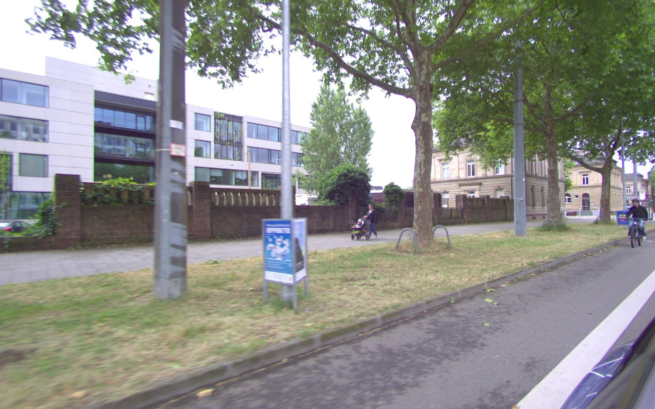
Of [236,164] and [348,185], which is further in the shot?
[236,164]

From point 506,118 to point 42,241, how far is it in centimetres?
2435

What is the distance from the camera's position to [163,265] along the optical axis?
8.56 meters

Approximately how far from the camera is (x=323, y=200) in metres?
20.1

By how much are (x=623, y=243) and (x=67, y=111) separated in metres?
50.3

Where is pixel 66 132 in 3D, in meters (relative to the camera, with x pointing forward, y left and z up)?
(39.15, 29.99, 7.98)

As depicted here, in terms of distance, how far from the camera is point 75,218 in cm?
1195

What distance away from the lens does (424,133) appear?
10772 mm

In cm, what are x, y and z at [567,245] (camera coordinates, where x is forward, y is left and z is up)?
(1186, -821, -134)

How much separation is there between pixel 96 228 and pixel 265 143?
45.5 m

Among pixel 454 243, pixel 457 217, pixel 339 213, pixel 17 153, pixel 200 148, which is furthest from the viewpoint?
pixel 200 148

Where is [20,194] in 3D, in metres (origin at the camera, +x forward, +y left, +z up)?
(37.14, 33.48, 1.05)

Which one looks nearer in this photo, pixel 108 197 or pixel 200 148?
pixel 108 197

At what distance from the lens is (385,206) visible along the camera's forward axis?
75.6 ft

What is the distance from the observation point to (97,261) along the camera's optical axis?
9177 millimetres

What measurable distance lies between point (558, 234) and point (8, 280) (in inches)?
819

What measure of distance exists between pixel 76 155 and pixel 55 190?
34.9 metres

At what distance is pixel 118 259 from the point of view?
9.41m

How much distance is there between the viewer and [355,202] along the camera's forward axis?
69.5 feet

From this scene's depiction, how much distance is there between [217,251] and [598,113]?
26060 millimetres

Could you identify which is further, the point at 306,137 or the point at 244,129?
the point at 244,129

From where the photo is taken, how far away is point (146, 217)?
533 inches

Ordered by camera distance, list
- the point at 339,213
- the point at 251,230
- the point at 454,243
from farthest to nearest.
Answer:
the point at 339,213 > the point at 251,230 > the point at 454,243
